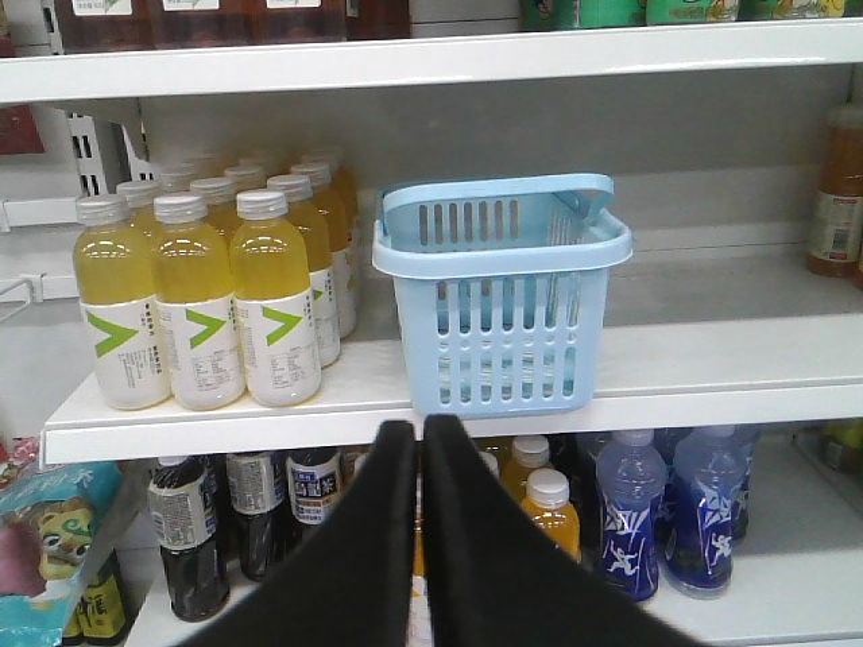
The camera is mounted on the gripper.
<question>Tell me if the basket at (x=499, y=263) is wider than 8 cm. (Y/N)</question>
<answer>Y</answer>
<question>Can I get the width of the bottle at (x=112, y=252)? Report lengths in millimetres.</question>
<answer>59 mm</answer>
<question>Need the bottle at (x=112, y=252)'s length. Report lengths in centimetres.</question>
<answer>18.5 cm</answer>
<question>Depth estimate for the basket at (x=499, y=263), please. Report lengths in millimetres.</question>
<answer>472 mm</answer>
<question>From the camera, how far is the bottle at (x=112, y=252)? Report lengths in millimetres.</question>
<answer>545 mm</answer>
